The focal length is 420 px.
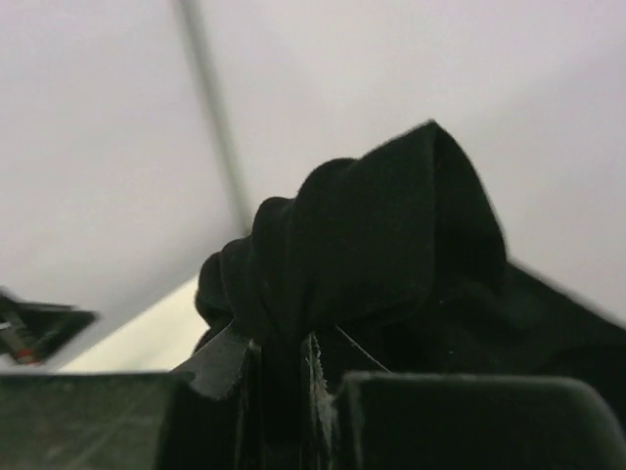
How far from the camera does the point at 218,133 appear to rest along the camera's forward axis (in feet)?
3.13

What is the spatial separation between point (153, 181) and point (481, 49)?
704mm

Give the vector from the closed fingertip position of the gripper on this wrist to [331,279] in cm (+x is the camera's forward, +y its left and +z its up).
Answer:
(-3.0, -1.5, 0.8)

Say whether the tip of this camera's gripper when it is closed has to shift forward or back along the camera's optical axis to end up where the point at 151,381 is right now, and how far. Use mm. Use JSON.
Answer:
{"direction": "back", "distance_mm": 116}

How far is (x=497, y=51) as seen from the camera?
17.52 inches

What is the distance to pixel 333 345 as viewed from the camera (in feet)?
0.29

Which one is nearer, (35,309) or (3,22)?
(35,309)

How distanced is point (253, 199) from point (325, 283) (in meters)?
0.90

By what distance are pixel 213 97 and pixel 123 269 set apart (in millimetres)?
438

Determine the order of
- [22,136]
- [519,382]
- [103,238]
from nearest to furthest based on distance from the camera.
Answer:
[519,382] → [22,136] → [103,238]

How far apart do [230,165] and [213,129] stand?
0.09 metres

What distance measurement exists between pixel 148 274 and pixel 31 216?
1.000 feet

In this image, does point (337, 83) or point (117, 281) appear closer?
point (337, 83)

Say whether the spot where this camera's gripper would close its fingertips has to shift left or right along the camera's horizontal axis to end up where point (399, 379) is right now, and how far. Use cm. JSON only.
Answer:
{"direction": "right", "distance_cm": 1.7}

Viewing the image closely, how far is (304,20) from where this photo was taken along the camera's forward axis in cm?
59.8

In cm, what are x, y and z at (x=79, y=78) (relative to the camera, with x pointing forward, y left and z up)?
(72.5, 41.5, 27.8)

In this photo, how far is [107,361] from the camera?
0.84 m

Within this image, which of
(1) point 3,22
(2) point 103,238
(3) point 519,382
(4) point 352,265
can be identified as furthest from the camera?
(2) point 103,238

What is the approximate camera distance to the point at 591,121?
16.56 inches

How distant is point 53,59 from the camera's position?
0.69 meters

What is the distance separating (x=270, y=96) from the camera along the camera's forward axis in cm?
74.3

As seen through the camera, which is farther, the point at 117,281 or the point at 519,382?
the point at 117,281

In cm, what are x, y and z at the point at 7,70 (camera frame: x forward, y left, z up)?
(64.5, 49.1, 26.5)

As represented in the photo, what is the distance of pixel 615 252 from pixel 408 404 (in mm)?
542

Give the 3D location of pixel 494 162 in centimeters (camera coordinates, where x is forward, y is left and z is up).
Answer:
(51.6, -21.5, 8.6)

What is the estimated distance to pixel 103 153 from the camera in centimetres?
80.7

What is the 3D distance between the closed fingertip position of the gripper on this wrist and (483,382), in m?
0.12
